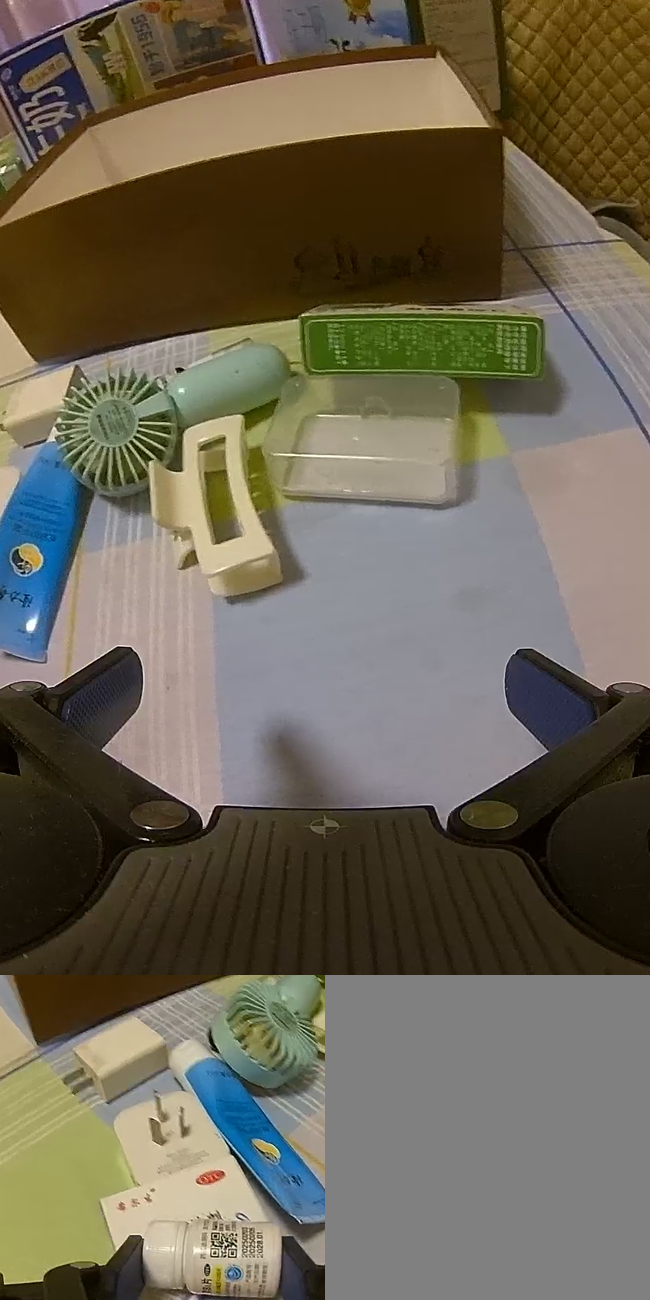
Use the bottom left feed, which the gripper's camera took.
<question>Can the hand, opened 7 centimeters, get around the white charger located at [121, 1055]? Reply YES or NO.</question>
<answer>YES</answer>
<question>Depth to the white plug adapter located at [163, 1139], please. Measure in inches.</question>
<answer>The camera is 8.8 inches from the white plug adapter located at [163, 1139].</answer>
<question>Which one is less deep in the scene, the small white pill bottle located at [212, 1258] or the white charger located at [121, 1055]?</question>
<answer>The small white pill bottle, I think.</answer>
